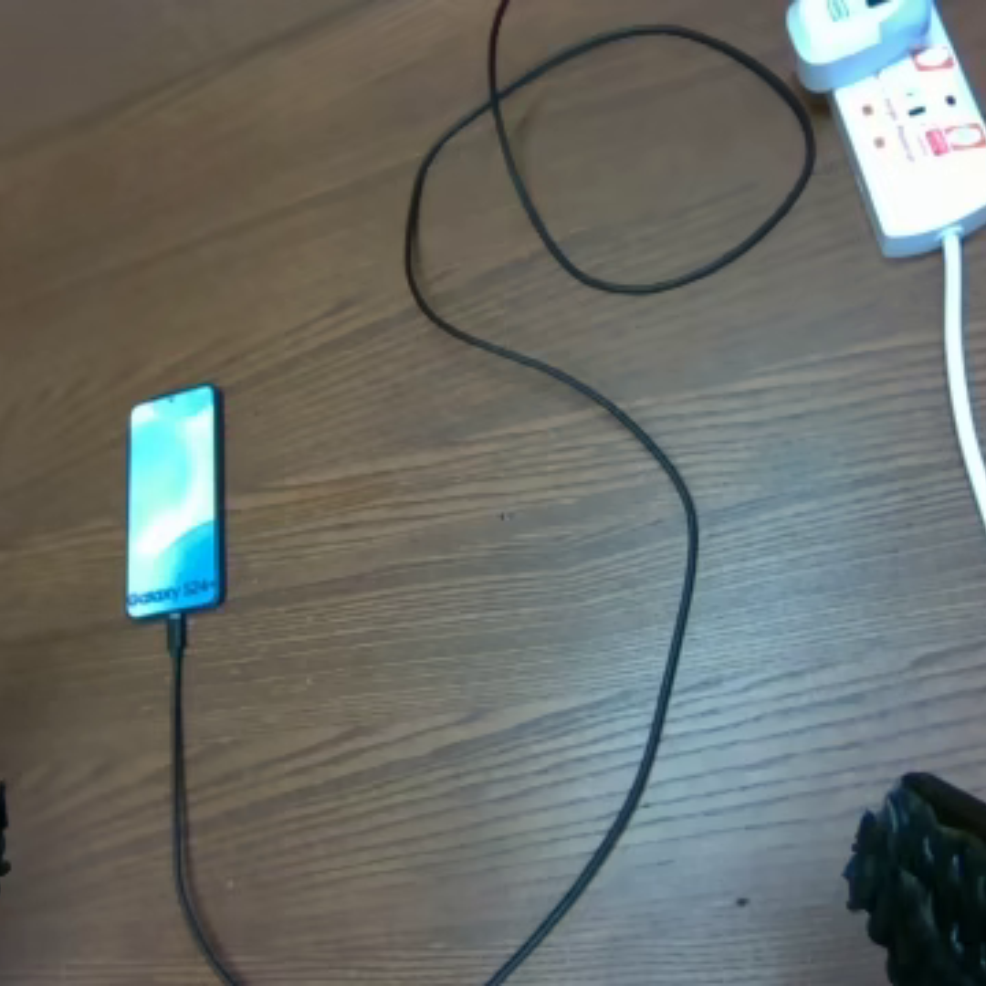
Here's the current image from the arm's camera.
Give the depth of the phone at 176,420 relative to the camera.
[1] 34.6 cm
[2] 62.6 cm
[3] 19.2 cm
[2]

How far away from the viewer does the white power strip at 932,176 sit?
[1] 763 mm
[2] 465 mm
[2]

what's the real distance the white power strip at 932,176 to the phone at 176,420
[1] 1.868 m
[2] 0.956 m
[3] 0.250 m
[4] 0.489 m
[4]

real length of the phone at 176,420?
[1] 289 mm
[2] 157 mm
[2]

